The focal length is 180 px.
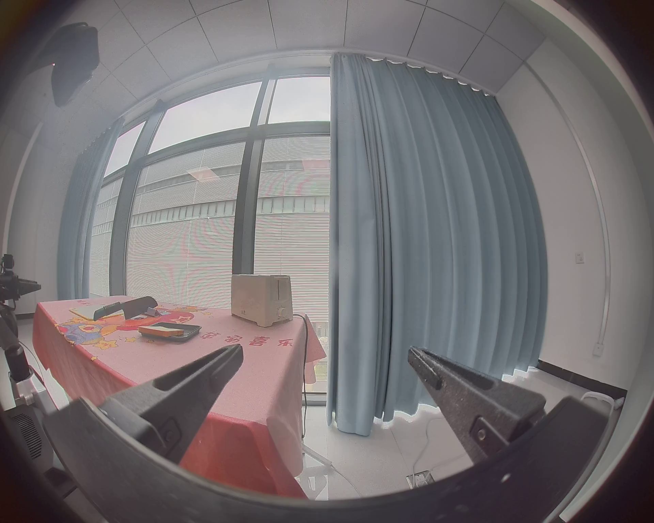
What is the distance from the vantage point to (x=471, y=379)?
0.05 meters

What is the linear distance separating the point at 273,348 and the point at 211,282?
100.7cm

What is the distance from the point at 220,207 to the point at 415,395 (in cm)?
176.4

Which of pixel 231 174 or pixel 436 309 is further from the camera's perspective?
pixel 231 174

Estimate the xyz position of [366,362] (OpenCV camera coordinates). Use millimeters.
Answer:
(186, 487, 771)

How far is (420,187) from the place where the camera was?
35.10 inches

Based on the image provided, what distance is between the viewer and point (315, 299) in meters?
1.08

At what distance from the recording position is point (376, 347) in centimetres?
78.3

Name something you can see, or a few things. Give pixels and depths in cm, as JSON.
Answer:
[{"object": "toaster", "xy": [262, 298], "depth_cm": 52.1}]

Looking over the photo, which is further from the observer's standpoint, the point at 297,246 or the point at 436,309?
the point at 297,246

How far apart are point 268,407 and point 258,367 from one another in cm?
10.6

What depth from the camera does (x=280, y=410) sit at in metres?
0.19

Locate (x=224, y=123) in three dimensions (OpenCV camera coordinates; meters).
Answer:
(-0.878, -1.185, 1.148)

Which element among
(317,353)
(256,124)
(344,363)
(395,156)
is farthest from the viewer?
(256,124)

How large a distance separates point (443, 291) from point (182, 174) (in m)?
2.11

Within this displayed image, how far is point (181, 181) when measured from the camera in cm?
114.6

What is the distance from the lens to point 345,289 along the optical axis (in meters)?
0.82

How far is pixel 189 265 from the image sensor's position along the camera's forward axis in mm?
1107
